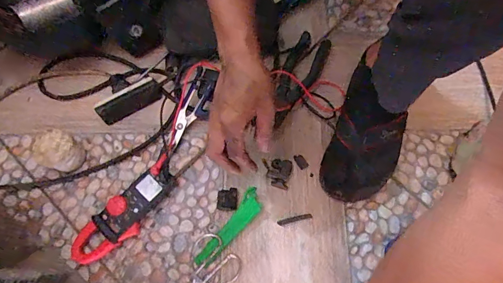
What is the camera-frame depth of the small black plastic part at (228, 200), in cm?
55.5
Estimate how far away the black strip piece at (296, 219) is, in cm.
55.0
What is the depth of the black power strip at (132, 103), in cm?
59.5
